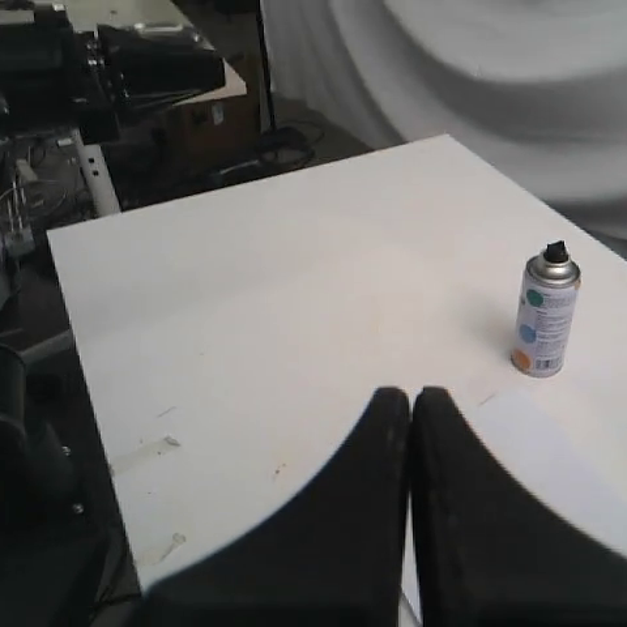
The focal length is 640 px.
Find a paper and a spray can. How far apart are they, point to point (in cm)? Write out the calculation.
Paper: at (559, 490), depth ~ 63.1 cm
Spray can: at (546, 315), depth ~ 69.4 cm
Difference in the image plane ~ 16.8 cm
Depth difference = 69.4 - 63.1 = 6.3 cm
Total distance = sqrt(difference in the image plane**2 + depth difference**2) = sqrt(16.8**2 + 6.3**2) = 17.9 cm
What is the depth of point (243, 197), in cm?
111.9
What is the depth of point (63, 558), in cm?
57.5
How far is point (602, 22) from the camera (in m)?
1.049
